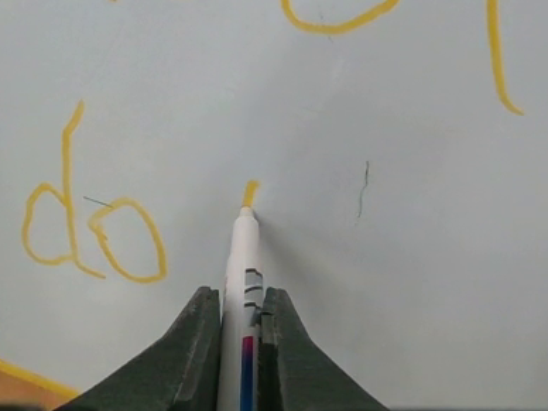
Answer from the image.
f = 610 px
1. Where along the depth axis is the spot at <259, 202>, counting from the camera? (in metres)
Somewhere near 0.191 m.
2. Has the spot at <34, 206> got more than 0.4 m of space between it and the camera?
no
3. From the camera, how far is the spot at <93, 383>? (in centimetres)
The depth is 25.9 cm.
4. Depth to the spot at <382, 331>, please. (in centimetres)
19.9 cm.
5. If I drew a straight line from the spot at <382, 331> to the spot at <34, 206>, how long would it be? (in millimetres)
The distance is about 132 mm.
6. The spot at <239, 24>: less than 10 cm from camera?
no
